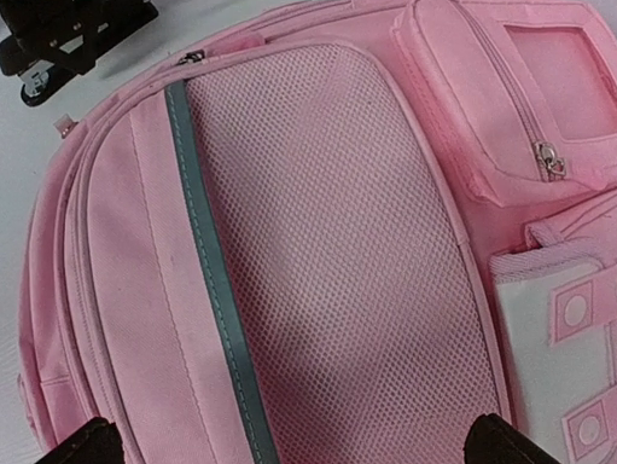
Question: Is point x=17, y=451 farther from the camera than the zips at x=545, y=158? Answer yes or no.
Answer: yes

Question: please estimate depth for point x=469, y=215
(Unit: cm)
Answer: 16.0 centimeters

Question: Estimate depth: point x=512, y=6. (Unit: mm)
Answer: 190 millimeters

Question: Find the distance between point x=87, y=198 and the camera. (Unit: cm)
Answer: 15.8 centimeters

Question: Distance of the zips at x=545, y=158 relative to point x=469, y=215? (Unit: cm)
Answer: 4.3 centimeters

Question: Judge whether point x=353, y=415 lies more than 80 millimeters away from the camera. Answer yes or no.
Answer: yes

